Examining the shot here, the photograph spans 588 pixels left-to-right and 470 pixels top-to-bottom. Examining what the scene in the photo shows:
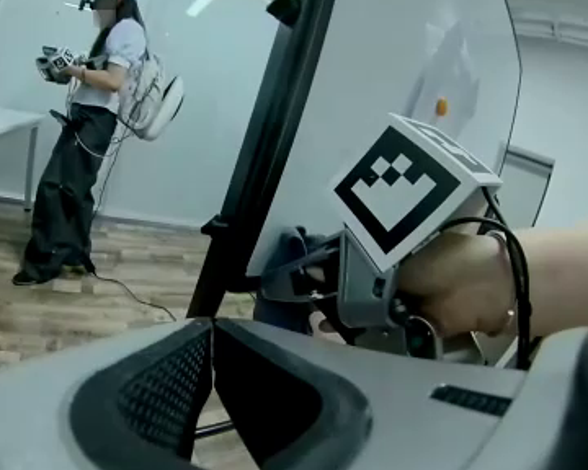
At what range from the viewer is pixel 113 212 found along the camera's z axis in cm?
163.3

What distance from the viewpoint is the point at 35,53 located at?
773mm

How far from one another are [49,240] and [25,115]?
95.2cm

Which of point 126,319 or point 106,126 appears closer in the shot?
point 106,126

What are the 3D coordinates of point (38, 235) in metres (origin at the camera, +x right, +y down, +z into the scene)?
(-1.186, 0.047, 0.763)

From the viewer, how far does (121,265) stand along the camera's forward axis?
1.287m

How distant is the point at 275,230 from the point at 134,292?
4.284ft

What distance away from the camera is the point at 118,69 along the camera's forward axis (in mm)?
704

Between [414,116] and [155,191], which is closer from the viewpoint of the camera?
[414,116]

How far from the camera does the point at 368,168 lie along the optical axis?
0.146 m

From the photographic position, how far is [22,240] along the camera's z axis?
2.948 ft

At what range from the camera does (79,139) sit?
28.44 inches

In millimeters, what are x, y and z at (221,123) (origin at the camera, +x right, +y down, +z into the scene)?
(-607, -1003, 1988)

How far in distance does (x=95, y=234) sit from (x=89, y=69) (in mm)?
1180

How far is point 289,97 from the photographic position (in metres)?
0.187

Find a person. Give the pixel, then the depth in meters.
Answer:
[87,149], 0.757 meters

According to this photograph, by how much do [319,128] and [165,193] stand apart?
79.46 inches

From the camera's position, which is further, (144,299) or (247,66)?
(247,66)
